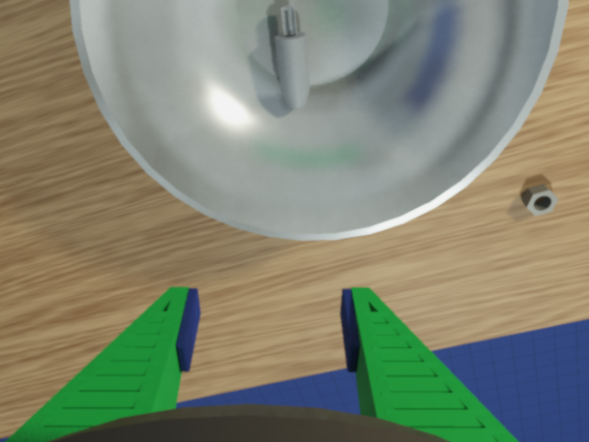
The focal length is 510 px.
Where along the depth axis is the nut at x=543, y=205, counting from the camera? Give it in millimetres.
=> I'd say 253 mm.
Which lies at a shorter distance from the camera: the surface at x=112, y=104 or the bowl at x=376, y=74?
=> I'd say the surface at x=112, y=104.
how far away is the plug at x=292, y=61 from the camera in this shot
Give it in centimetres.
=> Depth: 20.1 cm.
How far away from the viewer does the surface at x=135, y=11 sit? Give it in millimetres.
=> It's roughly 182 mm from the lens.
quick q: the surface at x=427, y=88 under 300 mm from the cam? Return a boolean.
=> true
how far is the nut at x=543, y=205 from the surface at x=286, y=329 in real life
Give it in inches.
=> That's roughly 6.1 in.
